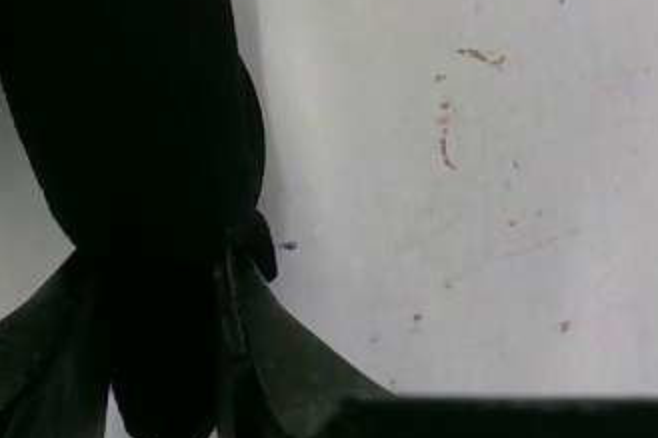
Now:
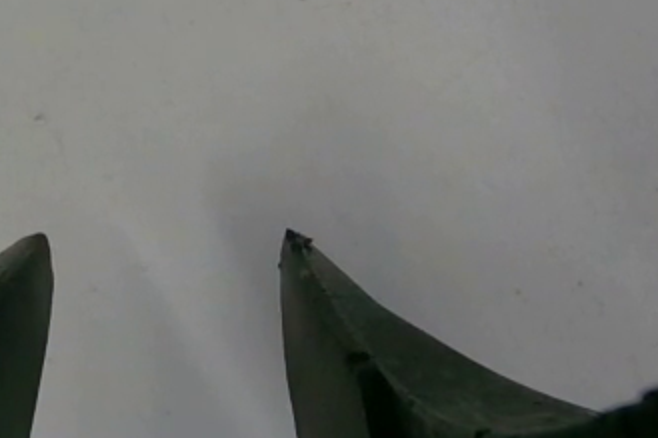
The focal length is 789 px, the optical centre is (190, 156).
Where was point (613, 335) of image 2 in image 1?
out of view
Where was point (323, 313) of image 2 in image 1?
on the gripper
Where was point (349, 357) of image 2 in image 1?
on the gripper
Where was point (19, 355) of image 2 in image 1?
on the gripper
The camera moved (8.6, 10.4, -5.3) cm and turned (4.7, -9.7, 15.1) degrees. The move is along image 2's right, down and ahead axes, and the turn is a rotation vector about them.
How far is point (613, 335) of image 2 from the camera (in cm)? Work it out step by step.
Same point in image 1: out of view, so can't triangulate
Depth ≈ 23.0 cm
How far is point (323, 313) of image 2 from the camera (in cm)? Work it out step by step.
Same point in image 1: it moves with the camera, so can't triangulate
Depth ≈ 10.3 cm
